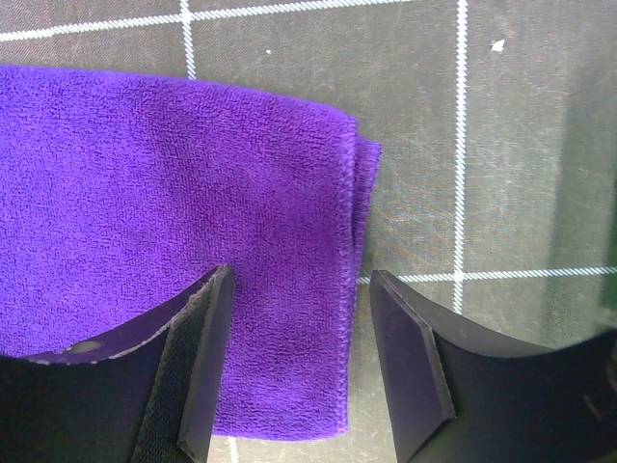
Operator: how far is the purple towel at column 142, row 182 off the gripper centerline, left or right?
Robot: 59mm to the left
Operator: Need depth of the purple towel from the camera.
Robot: 142mm
